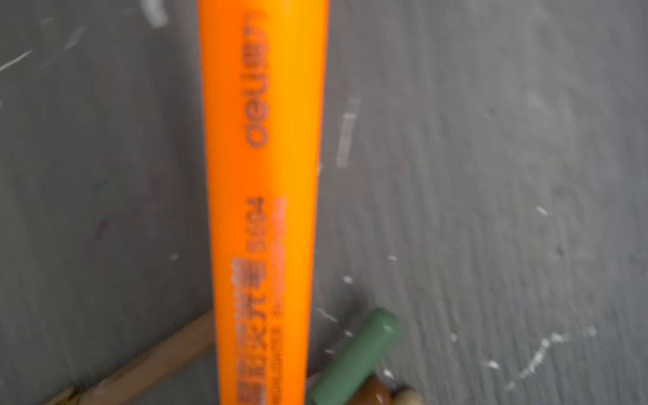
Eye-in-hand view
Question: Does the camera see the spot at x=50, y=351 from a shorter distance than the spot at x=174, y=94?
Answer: nope

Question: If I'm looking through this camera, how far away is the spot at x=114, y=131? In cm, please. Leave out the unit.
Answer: 13.8

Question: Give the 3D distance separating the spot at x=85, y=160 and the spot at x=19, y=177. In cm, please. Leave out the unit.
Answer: 2.9

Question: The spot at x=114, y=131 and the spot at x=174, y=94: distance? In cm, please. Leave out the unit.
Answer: 2.5

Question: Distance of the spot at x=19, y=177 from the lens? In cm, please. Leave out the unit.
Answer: 14.2

